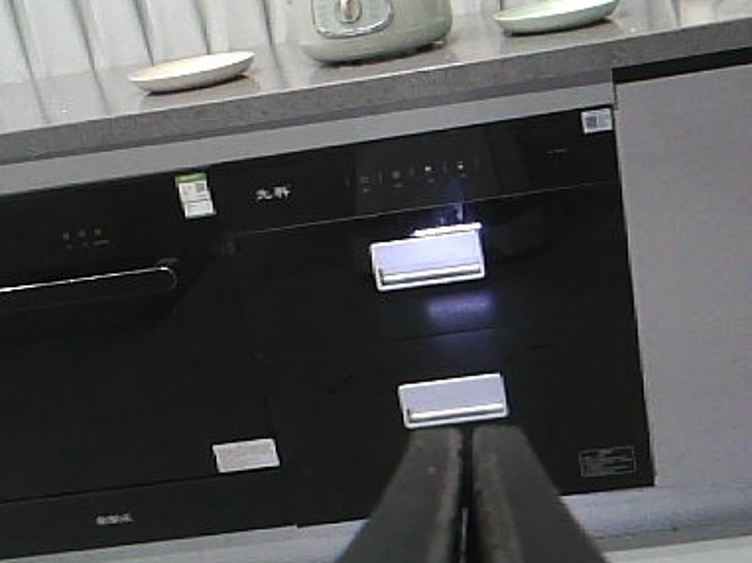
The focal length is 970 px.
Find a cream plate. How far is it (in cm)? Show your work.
Position in the image: (207, 69)
Endpoints: (134, 82), (248, 63)
Apparent size = √((248 − 134)² + (82 − 63)²) = 116 px
Physical size ≈ 17.3 cm
Distance from the camera = focal length × physical size / apparent size = 970 × 17.3 / 116 = 144.7 cm
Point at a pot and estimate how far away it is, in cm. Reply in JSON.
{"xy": [378, 10], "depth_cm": 140.6}
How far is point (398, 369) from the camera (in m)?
1.502
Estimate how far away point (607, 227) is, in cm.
140.5
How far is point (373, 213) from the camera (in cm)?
141.2
